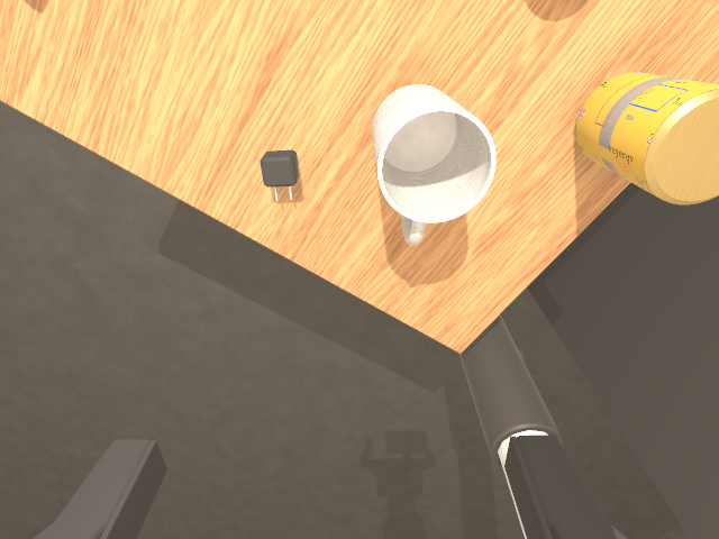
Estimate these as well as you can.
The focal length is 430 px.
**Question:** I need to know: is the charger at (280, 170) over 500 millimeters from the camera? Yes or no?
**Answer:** no

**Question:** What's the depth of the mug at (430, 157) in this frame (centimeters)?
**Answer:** ~37.8 centimeters

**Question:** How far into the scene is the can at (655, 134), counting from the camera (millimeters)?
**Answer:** ~270 millimeters

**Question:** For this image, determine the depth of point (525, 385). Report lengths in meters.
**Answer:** ~0.583 meters

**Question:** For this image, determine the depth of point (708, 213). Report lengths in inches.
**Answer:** ~26.8 inches

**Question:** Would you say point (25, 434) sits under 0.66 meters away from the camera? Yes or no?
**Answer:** no

